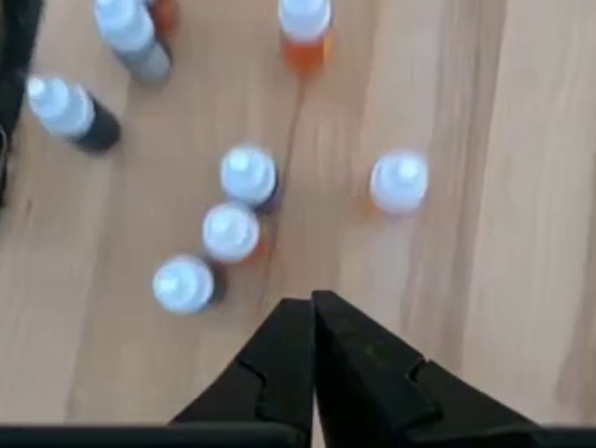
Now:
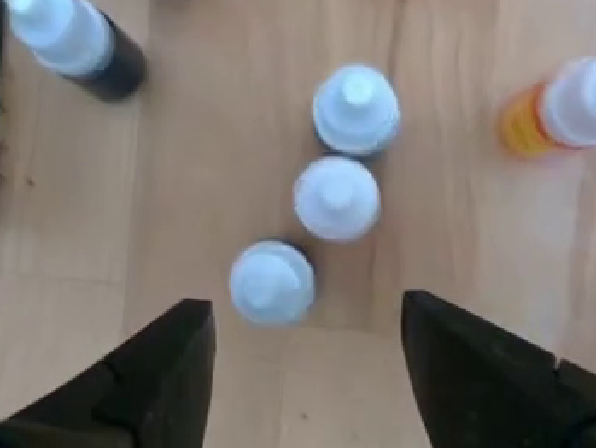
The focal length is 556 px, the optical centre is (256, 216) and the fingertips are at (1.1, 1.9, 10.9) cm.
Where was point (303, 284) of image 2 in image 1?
[204, 287]
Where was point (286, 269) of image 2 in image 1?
[192, 277]
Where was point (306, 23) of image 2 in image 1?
[233, 113]
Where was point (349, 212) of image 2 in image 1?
[235, 242]
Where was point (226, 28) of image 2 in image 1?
[179, 112]
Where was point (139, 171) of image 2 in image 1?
[107, 205]
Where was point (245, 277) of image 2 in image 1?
[163, 280]
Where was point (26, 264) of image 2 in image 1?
[19, 264]
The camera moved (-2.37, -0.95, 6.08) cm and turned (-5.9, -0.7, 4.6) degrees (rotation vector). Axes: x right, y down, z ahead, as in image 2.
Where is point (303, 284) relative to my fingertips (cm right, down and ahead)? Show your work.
In image 1: (204, 287)
Lens distortion: small
Corrected for the turn = (204, 287) rotated by (5.9, 0.7, -4.6) degrees = (215, 233)
Disparity in x = 215 − 303 = -88 px
Pixels from centre = 215 − 256 = -41 px
Depth = (focal length × move right − pixels from centre × move ahead) / disparity = (556 × (-2.37) − (-41) × 6.08) / (-88) = (-1317.72 − (-249.28)) / (-88) = -1068.44 / (-88) = 12.1 cm
Right of the camera = (x − centre x) × depth / focal length = (303 − 256) × 12.1 / 556 = 1.0 cm
Down from the camera = (y − centre y) × depth / focal length = (284 − 216) × 12.1 / 556 = 1.5 cm
Offset = (right, down, depth) − fingertips = (1.0, 1.5, 12.1) − (1.1, 1.9, 10.9) = (-0.1, -0.4, 1.2) cm
Would the fingertips close on that exact spot? maybe
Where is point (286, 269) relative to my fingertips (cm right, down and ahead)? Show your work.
In image 1: (192, 277)
Lens distortion: small
Corrected for the turn = (192, 277) rotated by (5.9, 0.7, -4.6) degrees = (202, 224)
Disparity in x = 202 − 286 = -84 px
Pixels from centre = 202 − 256 = -54 px
Depth = (focal length × move right − pixels from centre × move ahead) / disparity = (556 × (-2.37) − (-54) × 6.08) / (-84) = (-1317.72 − (-328.32)) / (-84) = -989.4 / (-84) = 11.8 cm
Right of the camera = (x − centre x) × depth / focal length = (286 − 256) × 11.8 / 556 = 0.6 cm
Down from the camera = (y − centre y) × depth / focal length = (269 − 216) × 11.8 / 556 = 1.1 cm
Offset = (right, down, depth) − fingertips = (0.6, 1.1, 11.8) − (1.1, 1.9, 10.9) = (-0.5, -0.8, 0.9) cm
Would the fingertips close on that exact spot? maybe
